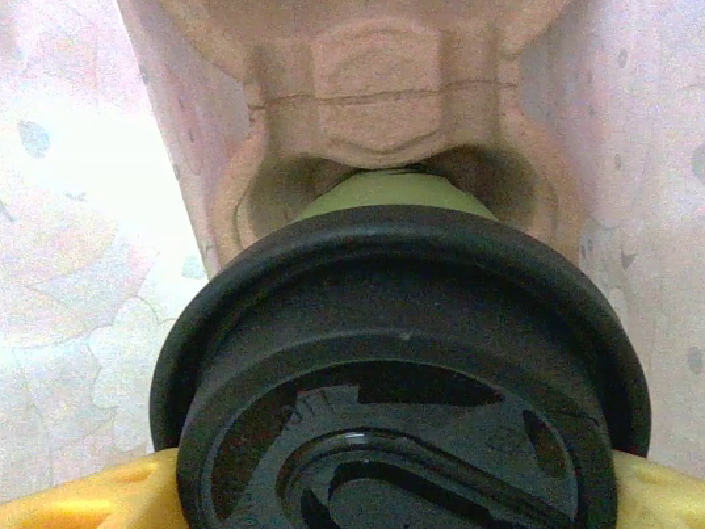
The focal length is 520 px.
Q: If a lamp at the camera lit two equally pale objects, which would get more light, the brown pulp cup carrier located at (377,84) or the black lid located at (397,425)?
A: the black lid
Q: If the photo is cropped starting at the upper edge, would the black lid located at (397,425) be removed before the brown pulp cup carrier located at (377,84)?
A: no
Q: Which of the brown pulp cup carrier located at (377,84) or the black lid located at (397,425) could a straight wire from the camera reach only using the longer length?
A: the brown pulp cup carrier
